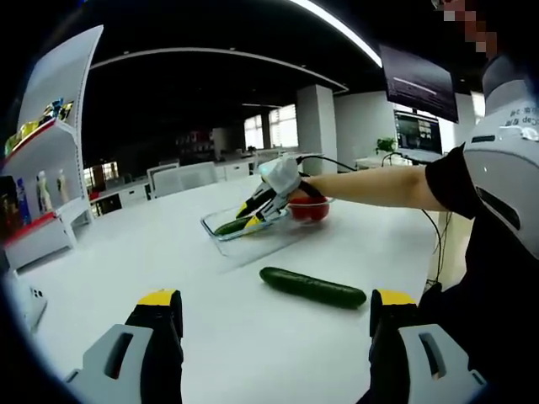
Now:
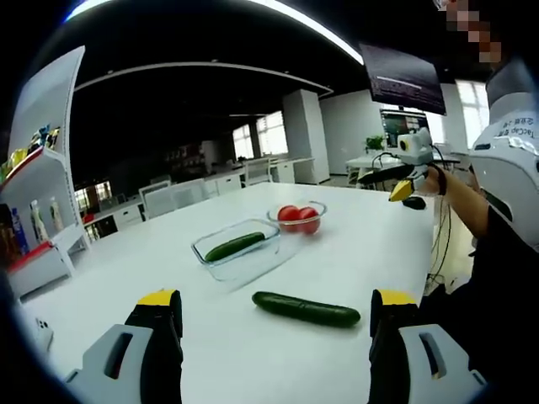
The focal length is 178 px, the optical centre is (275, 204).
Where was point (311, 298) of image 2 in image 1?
[317, 278]
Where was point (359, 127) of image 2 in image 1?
[371, 127]
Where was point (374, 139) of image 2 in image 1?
[385, 140]
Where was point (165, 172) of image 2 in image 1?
[174, 156]
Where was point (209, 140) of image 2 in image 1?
[220, 128]
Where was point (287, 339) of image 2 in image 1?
[292, 315]
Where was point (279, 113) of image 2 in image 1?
[292, 106]
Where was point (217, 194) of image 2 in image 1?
[225, 179]
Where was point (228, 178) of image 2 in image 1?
[237, 166]
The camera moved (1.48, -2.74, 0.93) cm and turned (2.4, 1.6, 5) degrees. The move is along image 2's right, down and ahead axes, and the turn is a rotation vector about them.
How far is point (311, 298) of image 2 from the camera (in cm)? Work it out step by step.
In image 1: (317, 278)
Lens distortion: too large to triangulate
Depth by eye ≈ 25.9 cm
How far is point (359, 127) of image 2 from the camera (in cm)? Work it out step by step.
In image 1: (371, 127)
Lens distortion: too large to triangulate
Depth by eye ≈ 394.8 cm
